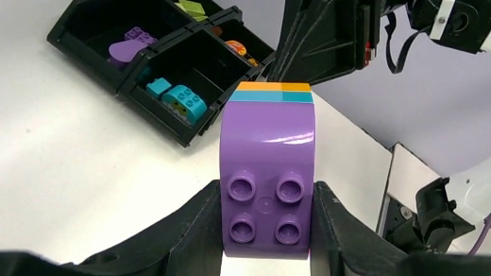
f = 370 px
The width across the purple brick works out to 30 millimeters.
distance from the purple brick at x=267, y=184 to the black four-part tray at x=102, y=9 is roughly 536 millimeters
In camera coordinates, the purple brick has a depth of 121 millimeters.
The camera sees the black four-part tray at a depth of 540 millimeters.
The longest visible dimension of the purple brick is 65 millimeters.
